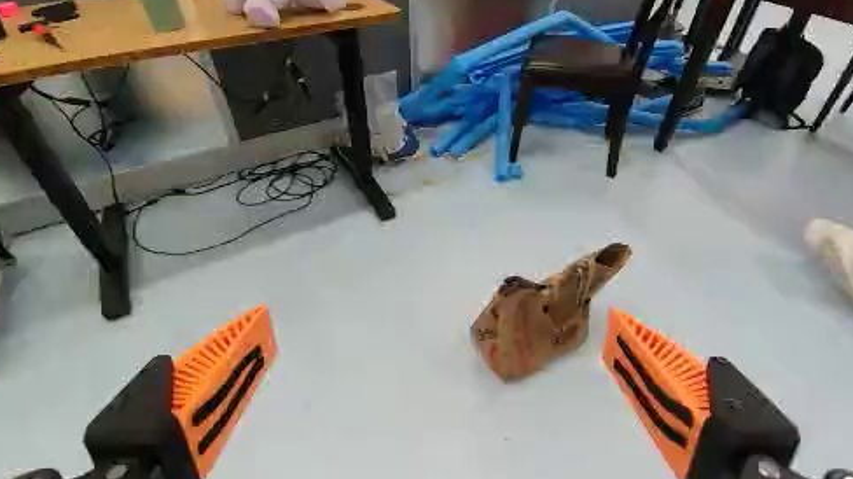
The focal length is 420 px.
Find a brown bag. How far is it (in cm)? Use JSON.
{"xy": [533, 322], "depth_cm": 98.9}
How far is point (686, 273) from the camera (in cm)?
138.0
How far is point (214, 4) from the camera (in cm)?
115.4
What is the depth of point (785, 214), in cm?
162.9
